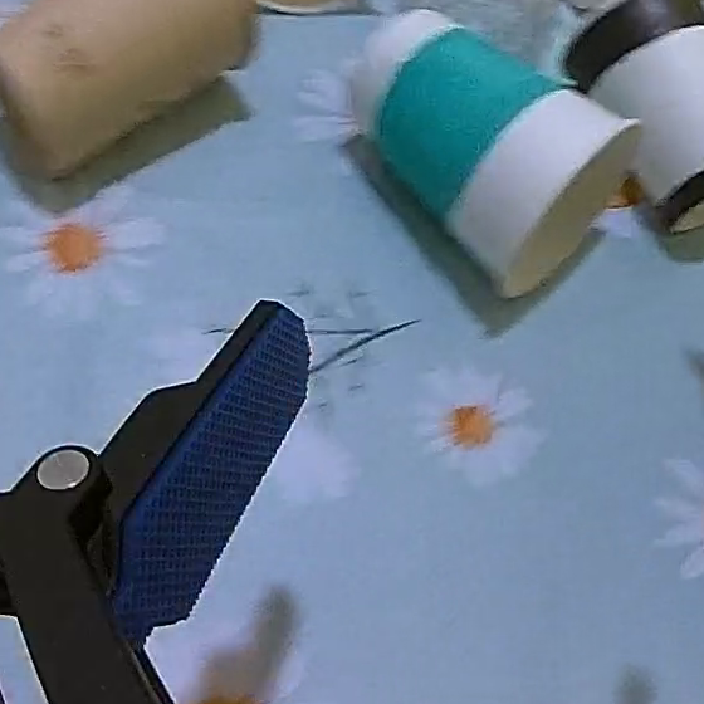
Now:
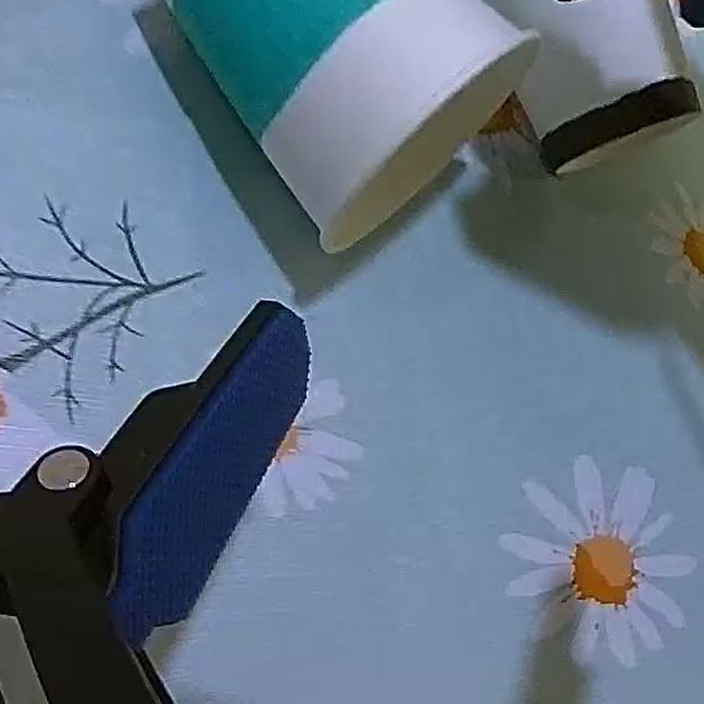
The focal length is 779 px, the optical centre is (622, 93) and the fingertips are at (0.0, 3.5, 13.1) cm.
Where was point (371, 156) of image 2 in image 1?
[525, 225]
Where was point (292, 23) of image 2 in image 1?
[459, 138]
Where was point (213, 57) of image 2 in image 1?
[406, 169]
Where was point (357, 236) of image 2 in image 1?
[529, 285]
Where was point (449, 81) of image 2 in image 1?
[575, 164]
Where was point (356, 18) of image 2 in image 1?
[504, 129]
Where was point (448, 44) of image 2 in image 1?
[572, 138]
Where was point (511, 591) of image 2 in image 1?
[661, 542]
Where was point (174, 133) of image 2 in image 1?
[383, 225]
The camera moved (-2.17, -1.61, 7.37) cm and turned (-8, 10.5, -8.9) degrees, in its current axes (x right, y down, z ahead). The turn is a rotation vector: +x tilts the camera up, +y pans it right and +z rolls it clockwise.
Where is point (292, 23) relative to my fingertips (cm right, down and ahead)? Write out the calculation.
Match in image 1: (459, 138)
Lens distortion: too large to triangulate
Depth by eye ≈ 16.0 cm
Right of the camera ≈ -7.3 cm
Down from the camera ≈ -1.5 cm
Offset = (right, down, depth) - fingertips = (-7.3, -1.5, 16.0) - (0.0, 3.5, 13.1) = (-7.3, -5.0, 2.9) cm
Is that point where the fingertips would close? no
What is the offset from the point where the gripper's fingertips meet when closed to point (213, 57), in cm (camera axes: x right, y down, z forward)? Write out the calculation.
Match in image 1: (406, 169)
Lens distortion: too large to triangulate
Depth by eye ≈ 17.1 cm
Right of the camera ≈ -10.0 cm
Down from the camera ≈ -0.9 cm
Offset = (right, down, depth) - fingertips = (-10.0, -0.9, 17.1) - (0.0, 3.5, 13.1) = (-10.0, -4.4, 4.0) cm
Is that point where the fingertips would close? no
